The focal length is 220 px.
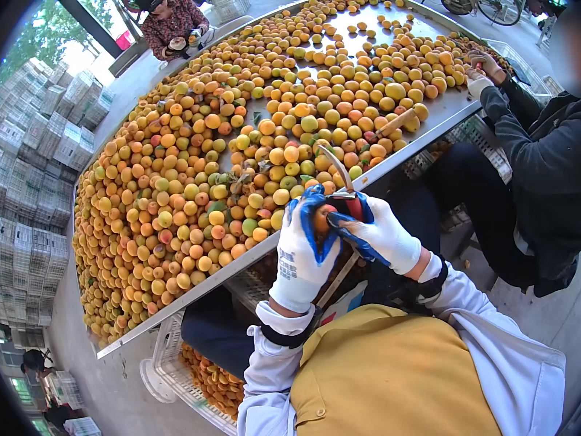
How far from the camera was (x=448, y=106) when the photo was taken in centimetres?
48.5

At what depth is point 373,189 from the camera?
0.876 m

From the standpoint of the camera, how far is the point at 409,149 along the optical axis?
432 millimetres

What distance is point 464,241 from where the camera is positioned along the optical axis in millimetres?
730

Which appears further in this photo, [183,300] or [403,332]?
[183,300]

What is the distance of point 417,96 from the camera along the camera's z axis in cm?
48.2

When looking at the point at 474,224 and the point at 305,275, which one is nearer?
the point at 305,275

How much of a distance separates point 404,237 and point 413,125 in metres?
0.355

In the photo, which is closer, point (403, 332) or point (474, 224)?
point (403, 332)

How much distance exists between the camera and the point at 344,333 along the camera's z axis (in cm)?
32.6

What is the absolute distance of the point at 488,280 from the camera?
2.087ft

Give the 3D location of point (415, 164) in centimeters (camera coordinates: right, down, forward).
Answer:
(46.0, -20.0, 72.1)

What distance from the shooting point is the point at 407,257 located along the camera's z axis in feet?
0.881

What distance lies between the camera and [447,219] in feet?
2.328

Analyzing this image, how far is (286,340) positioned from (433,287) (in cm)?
23.5

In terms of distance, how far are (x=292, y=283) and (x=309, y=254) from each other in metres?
0.048

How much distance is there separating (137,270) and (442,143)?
4.208 ft

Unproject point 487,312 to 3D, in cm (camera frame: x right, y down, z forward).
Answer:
(32.3, 15.7, 23.3)

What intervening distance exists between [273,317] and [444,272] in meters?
0.263

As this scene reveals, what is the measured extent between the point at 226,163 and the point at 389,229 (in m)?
0.506

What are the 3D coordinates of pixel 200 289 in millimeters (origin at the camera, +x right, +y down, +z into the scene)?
(-217, 171, 487)
